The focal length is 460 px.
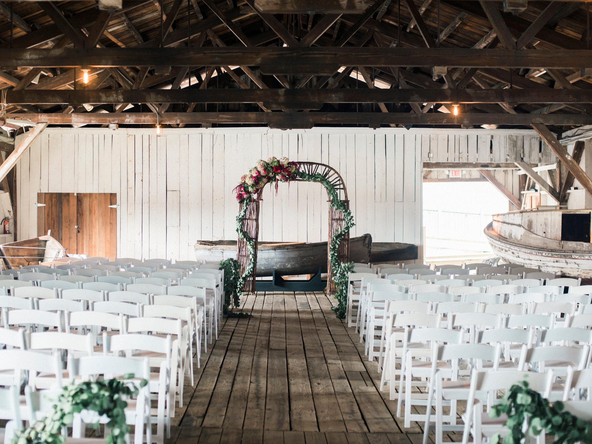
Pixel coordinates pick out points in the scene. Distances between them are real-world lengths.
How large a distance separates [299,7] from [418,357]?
324 centimetres

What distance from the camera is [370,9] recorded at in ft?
28.5

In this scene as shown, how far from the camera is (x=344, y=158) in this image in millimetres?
13344

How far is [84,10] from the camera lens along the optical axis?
7.66 m

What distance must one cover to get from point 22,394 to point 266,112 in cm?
788

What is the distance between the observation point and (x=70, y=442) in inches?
91.0

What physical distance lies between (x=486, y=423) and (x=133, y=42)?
9.80 metres

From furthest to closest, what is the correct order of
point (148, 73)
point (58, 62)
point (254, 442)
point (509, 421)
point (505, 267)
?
point (148, 73)
point (505, 267)
point (58, 62)
point (254, 442)
point (509, 421)

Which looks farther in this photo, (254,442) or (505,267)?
(505,267)

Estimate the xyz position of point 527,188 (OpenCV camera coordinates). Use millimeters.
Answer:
(8371, -1217, 16500)

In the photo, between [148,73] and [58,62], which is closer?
[58,62]

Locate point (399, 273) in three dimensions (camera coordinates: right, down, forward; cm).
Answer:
(169, 84, 748)

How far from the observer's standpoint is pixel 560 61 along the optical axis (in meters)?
6.21

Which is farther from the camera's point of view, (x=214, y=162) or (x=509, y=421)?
(x=214, y=162)

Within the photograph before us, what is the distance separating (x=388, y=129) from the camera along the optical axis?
13.3 m

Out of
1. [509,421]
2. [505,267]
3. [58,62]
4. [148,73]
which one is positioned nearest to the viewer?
[509,421]

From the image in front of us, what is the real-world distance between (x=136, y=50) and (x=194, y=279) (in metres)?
3.31

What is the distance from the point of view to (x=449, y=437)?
10.7 ft

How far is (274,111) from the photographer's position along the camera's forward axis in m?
10.9

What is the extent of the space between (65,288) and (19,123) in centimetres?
668

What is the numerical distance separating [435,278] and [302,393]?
3.24 metres

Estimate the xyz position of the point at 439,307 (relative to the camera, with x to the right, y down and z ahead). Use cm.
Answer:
(131, 78, 415)

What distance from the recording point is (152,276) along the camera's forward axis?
6367mm
